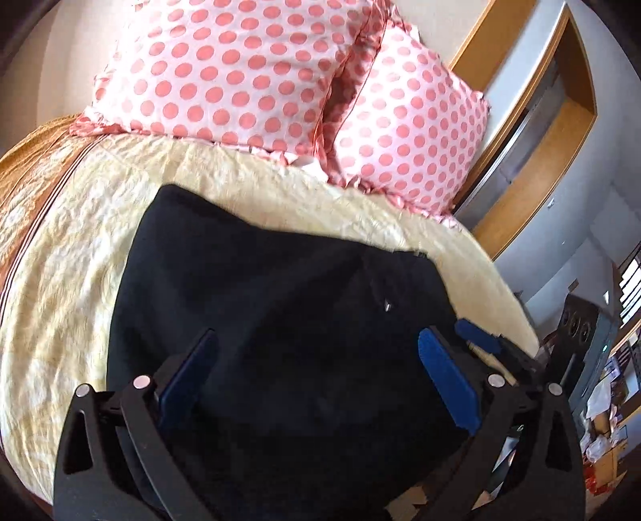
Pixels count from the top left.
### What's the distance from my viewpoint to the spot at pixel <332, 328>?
Around 18cm.

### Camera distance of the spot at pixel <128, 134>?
28cm.

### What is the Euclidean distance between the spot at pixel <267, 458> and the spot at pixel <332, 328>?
roughly 11cm

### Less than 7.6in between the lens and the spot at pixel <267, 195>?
no

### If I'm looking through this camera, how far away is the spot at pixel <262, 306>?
17cm from the camera.

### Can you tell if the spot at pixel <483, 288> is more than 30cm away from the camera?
yes

